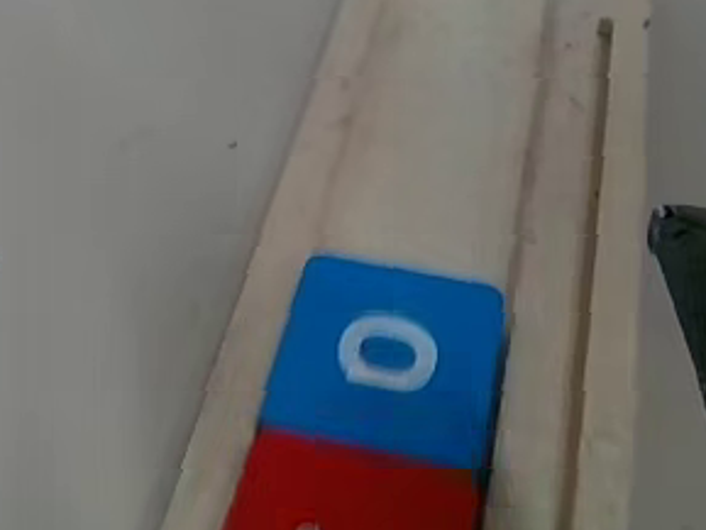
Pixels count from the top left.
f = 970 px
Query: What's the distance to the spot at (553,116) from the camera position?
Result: 181 millimeters
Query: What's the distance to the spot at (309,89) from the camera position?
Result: 184 millimeters
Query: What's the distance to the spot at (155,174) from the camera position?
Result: 170 millimeters
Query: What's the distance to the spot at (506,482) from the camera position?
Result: 138 millimeters
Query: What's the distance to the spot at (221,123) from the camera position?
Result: 178 millimeters
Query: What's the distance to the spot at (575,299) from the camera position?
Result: 158 millimeters
